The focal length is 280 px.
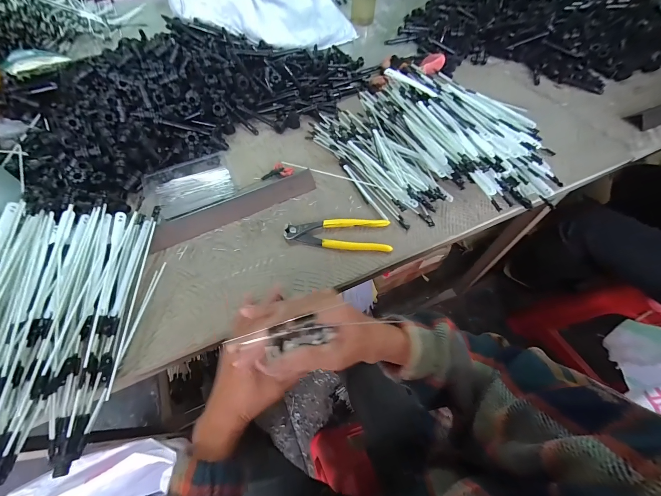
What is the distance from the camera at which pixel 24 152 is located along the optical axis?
50.4 cm

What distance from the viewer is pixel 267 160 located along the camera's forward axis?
21.34 inches

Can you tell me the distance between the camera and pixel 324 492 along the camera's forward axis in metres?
0.475

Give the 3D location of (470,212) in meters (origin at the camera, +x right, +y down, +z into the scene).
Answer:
(0.238, -0.060, 0.474)

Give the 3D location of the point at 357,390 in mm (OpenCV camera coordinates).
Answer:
(52, 270, 525)

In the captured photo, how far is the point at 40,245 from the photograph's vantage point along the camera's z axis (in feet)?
1.091

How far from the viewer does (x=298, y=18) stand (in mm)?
718

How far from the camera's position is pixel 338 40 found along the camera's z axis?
0.777 m

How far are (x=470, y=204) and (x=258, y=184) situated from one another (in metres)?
0.378

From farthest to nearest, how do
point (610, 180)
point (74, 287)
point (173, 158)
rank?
1. point (610, 180)
2. point (173, 158)
3. point (74, 287)

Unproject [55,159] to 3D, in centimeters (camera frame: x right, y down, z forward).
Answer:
(-50.2, -16.1, 50.7)

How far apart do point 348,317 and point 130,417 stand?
4.036 feet

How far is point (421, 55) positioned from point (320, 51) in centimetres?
27.9

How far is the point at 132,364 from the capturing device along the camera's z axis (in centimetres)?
34.1

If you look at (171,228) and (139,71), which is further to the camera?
(139,71)

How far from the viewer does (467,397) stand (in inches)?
11.39

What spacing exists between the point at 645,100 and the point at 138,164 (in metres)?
1.132

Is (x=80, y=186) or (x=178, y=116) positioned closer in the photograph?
(x=80, y=186)

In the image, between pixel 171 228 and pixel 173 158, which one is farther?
pixel 173 158

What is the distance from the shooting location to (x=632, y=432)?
7.47 inches

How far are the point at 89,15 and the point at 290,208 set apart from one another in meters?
0.906

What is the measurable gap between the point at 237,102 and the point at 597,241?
954 mm

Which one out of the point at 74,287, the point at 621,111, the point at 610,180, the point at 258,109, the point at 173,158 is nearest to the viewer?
the point at 74,287
